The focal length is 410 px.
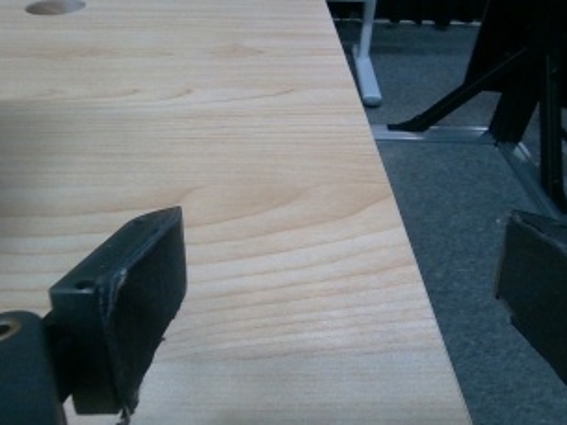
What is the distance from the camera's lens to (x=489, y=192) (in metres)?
1.112

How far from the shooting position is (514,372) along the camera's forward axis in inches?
29.11

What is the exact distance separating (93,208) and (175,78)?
0.422ft

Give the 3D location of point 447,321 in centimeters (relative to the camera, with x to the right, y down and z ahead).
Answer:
(33.8, 22.7, 81.9)

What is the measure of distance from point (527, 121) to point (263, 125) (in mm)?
1258

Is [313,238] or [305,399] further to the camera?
[313,238]

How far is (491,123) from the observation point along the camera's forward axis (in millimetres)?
1284

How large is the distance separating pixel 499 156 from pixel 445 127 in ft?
0.637

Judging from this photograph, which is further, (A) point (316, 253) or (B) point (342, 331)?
(A) point (316, 253)

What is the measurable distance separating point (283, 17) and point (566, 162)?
1.238 m

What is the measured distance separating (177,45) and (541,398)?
0.816m

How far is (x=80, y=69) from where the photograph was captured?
282mm

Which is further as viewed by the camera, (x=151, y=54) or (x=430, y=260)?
(x=430, y=260)

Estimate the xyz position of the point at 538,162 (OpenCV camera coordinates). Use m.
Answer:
(0.763, -0.150, 1.173)

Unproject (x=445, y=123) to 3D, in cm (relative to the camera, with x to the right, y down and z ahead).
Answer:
(55.0, -30.3, 135.0)

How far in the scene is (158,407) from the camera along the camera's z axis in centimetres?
11.9

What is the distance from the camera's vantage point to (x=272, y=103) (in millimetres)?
250

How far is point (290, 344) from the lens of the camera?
13.3cm

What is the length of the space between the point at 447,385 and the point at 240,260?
84 millimetres

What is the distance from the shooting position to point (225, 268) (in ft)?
0.513

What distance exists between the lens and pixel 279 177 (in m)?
0.198

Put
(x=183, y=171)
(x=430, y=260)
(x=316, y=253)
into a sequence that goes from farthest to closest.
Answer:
(x=430, y=260), (x=183, y=171), (x=316, y=253)

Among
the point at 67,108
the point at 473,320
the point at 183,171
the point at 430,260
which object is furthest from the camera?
the point at 430,260
